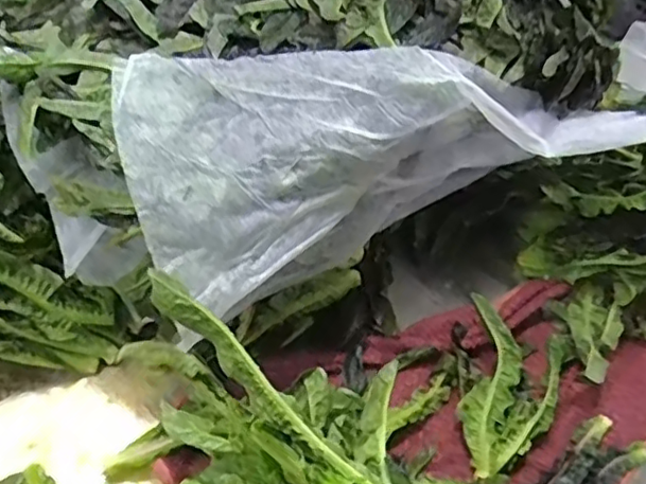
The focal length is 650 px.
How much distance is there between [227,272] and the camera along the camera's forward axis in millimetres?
437

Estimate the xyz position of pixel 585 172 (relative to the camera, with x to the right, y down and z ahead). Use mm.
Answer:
(262, -70, 647)

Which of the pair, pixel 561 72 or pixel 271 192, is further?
pixel 561 72

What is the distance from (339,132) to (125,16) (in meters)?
0.165

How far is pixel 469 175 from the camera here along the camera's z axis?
58.6 cm

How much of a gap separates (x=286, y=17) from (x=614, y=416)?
1.420 ft

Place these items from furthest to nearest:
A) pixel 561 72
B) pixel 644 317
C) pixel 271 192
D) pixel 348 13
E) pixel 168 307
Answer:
pixel 644 317 → pixel 561 72 → pixel 348 13 → pixel 271 192 → pixel 168 307

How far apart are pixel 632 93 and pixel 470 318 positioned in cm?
46.4

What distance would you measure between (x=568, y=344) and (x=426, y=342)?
13.4 cm

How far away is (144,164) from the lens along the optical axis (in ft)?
1.370

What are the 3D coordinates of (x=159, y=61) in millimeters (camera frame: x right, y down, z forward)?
(-108, -119, 432)

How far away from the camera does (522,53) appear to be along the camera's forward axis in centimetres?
52.0

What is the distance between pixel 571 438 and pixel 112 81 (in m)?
0.455

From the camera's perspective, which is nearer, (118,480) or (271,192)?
(271,192)

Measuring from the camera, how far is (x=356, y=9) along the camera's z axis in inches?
19.44

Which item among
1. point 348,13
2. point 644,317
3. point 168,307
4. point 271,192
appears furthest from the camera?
point 644,317

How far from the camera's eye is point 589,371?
56.6 centimetres

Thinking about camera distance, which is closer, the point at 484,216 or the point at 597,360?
the point at 597,360

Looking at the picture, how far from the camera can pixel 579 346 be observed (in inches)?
23.12

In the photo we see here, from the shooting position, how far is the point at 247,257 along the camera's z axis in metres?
0.439

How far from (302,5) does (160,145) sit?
156 millimetres

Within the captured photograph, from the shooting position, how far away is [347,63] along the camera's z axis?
0.462m

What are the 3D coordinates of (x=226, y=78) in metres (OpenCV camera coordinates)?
(-0.064, -0.109, 0.435)
